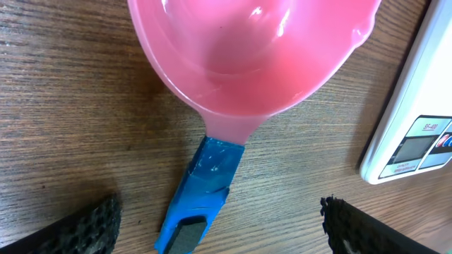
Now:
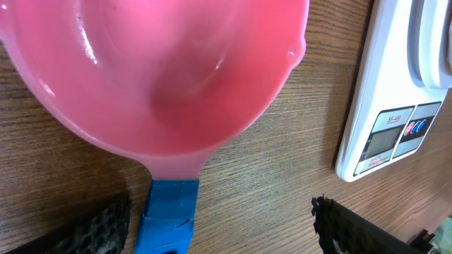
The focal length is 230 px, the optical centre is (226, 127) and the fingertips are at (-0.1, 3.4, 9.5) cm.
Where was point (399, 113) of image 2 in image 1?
[436, 122]
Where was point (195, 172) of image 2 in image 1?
[244, 138]
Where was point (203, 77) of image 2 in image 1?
[259, 48]
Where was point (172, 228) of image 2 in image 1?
[208, 192]
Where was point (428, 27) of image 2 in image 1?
out of view
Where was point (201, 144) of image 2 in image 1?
[255, 110]
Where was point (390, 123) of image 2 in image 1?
[425, 131]
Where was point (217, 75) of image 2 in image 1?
[273, 47]
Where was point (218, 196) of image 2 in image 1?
[246, 174]
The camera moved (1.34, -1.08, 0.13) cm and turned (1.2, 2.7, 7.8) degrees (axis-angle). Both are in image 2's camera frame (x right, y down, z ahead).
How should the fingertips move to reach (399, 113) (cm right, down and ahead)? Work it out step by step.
Same point in image 1: (436, 122)
Lens distortion: small
With the camera's turn undone = (436, 122) rotated by (-1.2, -2.7, -7.8) degrees = (415, 100)
Disparity in x = 415 - 399 = 16 px
Pixels from centre = 415 - 226 = 189 px
Depth = (focal length · move right - pixels from centre · move ahead) / disparity = (230 · 1.34 - 189 · 0.13) / 16 = (308.2 - 24.57) / 16 = 283.63 / 16 = 17.7 cm
Right of the camera ≈ 13.5 cm
Down from the camera ≈ -1.1 cm
From the fingertips = (right, down, depth) - fingertips = (13.5, -1.1, 17.7) - (-0.1, 3.4, 9.5) = (13.6, -4.5, 8.2) cm
Would closing now pinch that exact spot? no
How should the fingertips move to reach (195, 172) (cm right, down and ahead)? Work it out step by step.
Same point in image 1: (244, 138)
Lens distortion: small
With the camera's turn undone = (244, 138) rotated by (-1.2, -2.7, -7.8) degrees = (235, 141)
Disparity in x = 235 - 195 = 40 px
Pixels from centre = 235 - 226 = 9 px
Depth = (focal length · move right - pixels from centre · move ahead) / disparity = (230 · 1.34 - 9 · 0.13) / 40 = (308.2 - 1.17) / 40 = 307.03 / 40 = 7.7 cm
Right of the camera = (x - centre x) · depth / focal length = (195 - 226) · 7.7 / 230 = -1.0 cm
Down from the camera = (y - centre y) · depth / focal length = (172 - 127) · 7.7 / 230 = 1.5 cm
From the fingertips = (right, down, depth) - fingertips = (-1.0, 1.5, 7.7) - (-0.1, 3.4, 9.5) = (-0.9, -1.9, -1.8) cm
Would closing now pinch that exact spot? no
